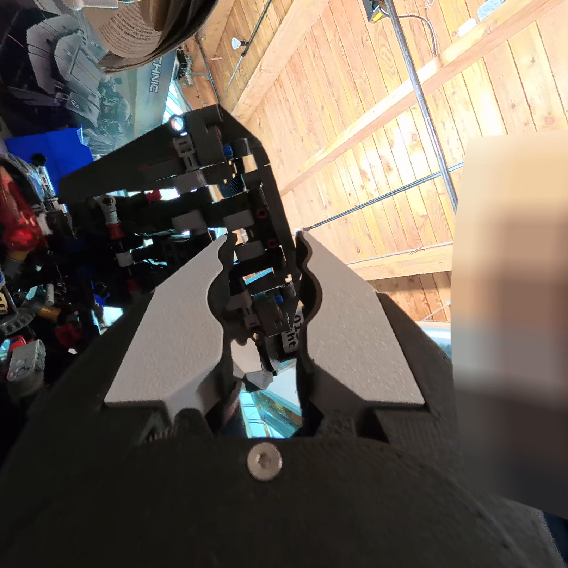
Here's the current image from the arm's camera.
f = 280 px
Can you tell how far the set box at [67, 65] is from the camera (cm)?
Roughly 36.3 cm
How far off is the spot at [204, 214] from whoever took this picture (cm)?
Roughly 13.5 cm
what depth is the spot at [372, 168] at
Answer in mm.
Roughly 2668 mm
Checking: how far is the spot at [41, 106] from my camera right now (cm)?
Roughly 41.4 cm
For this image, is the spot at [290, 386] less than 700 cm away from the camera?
Yes
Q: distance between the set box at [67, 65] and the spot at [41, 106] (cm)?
Roughly 10.1 cm
